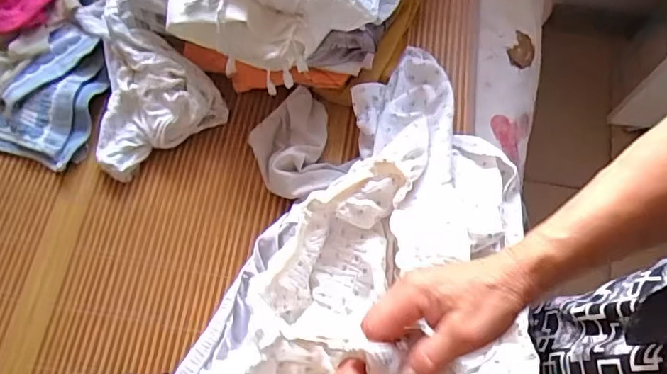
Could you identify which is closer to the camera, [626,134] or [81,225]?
[81,225]

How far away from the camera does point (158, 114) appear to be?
0.61 m

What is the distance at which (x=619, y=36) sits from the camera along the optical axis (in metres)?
1.18

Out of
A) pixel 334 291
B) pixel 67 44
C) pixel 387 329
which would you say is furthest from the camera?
pixel 67 44

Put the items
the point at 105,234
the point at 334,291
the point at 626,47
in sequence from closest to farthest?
the point at 334,291 < the point at 105,234 < the point at 626,47

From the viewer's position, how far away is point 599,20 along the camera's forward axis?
119.9 cm

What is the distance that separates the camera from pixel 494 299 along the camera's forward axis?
12.04 inches

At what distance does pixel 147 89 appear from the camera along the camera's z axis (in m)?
0.62

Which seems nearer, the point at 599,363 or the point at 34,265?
the point at 599,363

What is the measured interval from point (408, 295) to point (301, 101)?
15.10 inches

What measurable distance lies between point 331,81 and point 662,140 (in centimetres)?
40.1

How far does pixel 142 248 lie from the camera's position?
23.03 inches

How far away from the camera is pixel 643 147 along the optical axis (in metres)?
0.31

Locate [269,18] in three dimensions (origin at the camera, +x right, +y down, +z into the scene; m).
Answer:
(-0.072, -0.192, 0.569)

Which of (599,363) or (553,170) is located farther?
(553,170)

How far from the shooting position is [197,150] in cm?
63.8

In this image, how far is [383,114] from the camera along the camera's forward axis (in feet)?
1.99

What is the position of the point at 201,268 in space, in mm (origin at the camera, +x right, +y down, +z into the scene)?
(-154, 94, 582)

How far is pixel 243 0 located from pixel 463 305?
0.42 m

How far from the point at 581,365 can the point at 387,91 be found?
1.222 feet

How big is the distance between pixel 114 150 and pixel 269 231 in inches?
8.78

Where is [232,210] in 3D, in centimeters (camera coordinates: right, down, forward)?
(-12.2, 2.9, 60.7)
